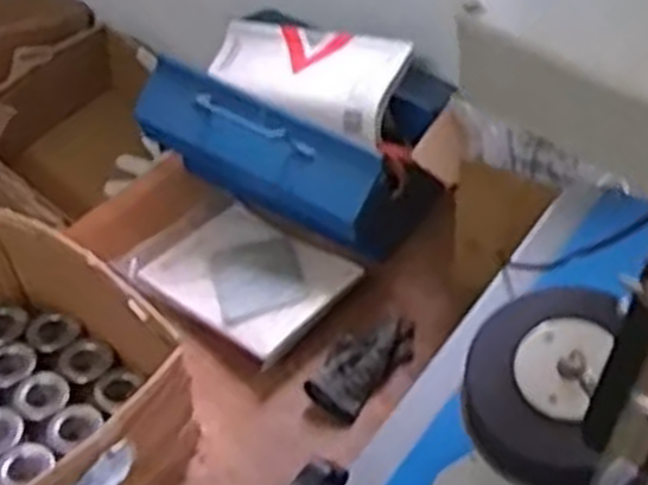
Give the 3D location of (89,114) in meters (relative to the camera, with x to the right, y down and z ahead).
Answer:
(-0.386, -0.211, 1.632)

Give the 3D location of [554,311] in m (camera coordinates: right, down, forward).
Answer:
(0.150, 0.045, 0.597)

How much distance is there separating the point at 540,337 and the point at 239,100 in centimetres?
67.2

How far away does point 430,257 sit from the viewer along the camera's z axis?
3.915 ft

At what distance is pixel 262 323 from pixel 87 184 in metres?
0.640

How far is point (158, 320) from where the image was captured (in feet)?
3.190

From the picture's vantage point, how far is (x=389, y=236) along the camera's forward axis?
4.156 feet

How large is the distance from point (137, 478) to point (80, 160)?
798 mm

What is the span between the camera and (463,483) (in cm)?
64.4

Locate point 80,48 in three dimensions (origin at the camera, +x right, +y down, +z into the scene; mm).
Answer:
(-387, -310, 1579)

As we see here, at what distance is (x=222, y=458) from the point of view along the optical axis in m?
1.063

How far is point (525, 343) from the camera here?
59.8cm

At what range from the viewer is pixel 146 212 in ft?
4.377

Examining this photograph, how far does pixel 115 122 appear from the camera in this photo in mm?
1652

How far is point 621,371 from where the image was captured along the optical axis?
1.544ft

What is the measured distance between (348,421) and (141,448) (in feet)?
0.787
